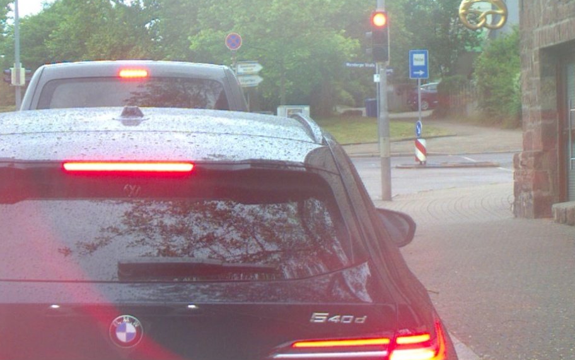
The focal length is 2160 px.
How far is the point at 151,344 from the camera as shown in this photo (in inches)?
208

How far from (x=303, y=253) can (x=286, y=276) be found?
0.12 m

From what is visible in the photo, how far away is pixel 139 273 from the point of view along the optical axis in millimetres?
5315

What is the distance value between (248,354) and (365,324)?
1.01 feet

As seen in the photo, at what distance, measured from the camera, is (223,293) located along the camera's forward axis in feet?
17.4

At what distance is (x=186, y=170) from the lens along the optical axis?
5297mm

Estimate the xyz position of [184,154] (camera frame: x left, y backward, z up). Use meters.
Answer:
(0.25, -5.30, 0.06)

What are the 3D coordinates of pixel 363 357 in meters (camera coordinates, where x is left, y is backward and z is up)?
(-0.19, -5.38, -0.44)

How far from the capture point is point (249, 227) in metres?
5.30

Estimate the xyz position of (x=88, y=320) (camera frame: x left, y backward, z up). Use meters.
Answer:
(0.49, -5.29, -0.34)

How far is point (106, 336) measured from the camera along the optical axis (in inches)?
209

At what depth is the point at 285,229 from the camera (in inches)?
212

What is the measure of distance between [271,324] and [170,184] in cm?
50

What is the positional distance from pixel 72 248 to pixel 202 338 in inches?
15.2

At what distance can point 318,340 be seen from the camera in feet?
17.4

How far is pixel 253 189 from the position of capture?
17.5 ft

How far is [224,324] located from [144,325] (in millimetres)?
196

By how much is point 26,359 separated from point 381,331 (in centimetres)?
87
